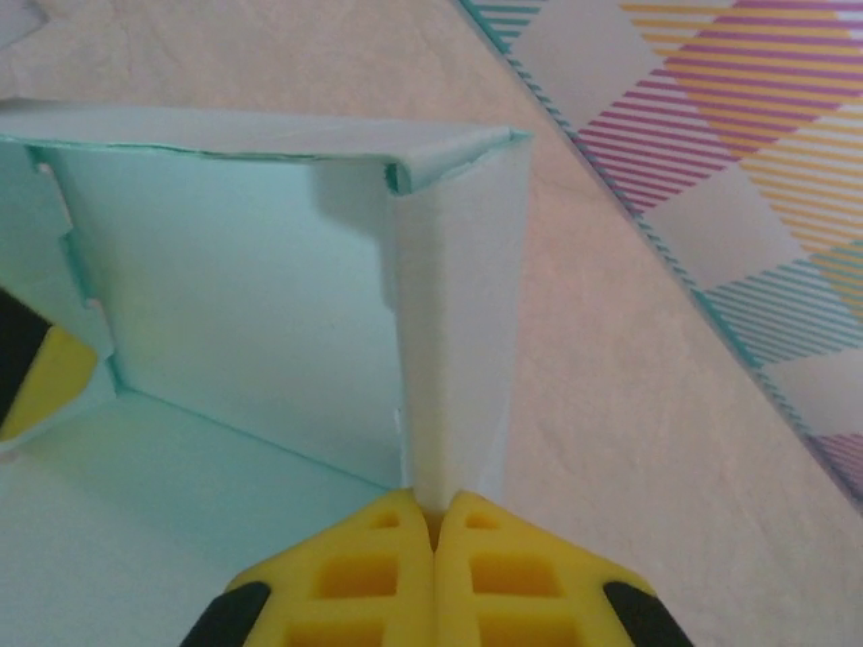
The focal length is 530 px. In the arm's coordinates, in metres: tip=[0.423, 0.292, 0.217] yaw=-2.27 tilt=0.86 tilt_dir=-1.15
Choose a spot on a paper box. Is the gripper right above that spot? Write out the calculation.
Paper box: at (715, 113)
Where the gripper would land: (253, 498)
Error right in the picture ~ 0.268 m
Error up in the picture ~ 0.249 m
Picture right, in the arm's axes = (cos(yaw), sin(yaw)) = (cos(-2.27), sin(-2.27)) = (-0.644, -0.765)
Picture up, in the arm's axes = (-sin(yaw), cos(yaw)) = (0.765, -0.644)
Move = error right * picture right + error up * picture up = 0.268 * (-0.644, -0.765) + 0.249 * (0.765, -0.644) = (0.018, -0.365) m
New position = tip + move = (0.423, 0.292) + (0.018, -0.365) = (0.441, -0.073) m
Length of the move = sqrt(0.018**2 + (-0.365)**2) = 0.365 m
Lined up (within 0.02 m)? 0.365 >= 0.02, so no
